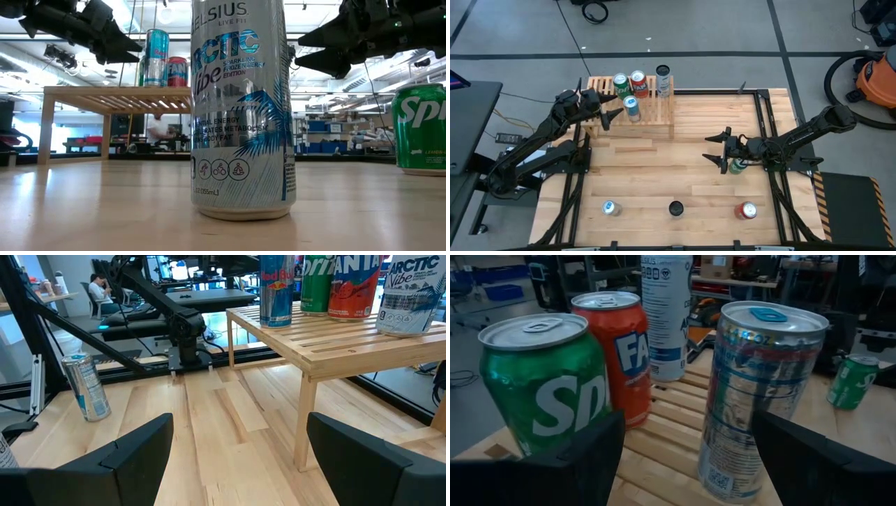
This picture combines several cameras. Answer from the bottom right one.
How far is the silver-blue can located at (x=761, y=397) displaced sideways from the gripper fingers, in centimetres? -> 3.3 centimetres right.
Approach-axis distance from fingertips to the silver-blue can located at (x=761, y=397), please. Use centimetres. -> Approx. 0.7 centimetres.
